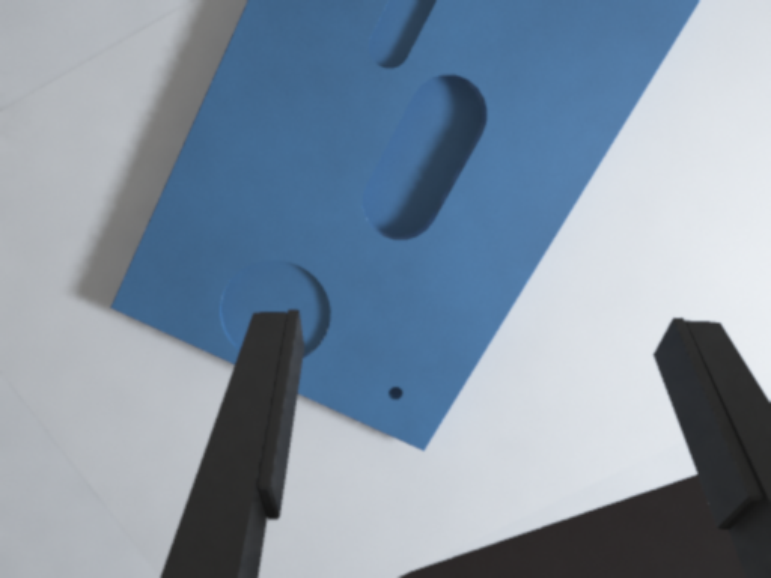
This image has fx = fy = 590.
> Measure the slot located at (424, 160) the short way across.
about 0.03 meters
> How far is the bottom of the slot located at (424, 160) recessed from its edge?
about 0.01 meters
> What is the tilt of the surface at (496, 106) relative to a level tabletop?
about 0 degrees
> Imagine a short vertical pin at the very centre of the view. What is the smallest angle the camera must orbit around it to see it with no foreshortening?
about 74 degrees
